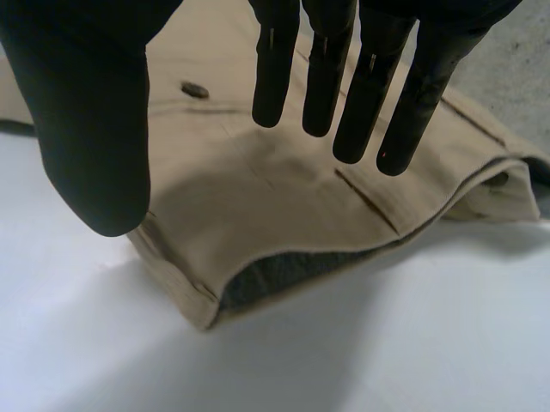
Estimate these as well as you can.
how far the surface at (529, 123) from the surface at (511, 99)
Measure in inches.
1.7 in
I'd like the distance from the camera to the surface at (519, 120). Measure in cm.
50.5 cm
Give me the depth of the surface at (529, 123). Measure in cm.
49.8 cm
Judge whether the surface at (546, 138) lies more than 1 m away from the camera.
no
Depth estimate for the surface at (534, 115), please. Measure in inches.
19.4 in
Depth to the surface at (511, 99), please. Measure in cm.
50.5 cm
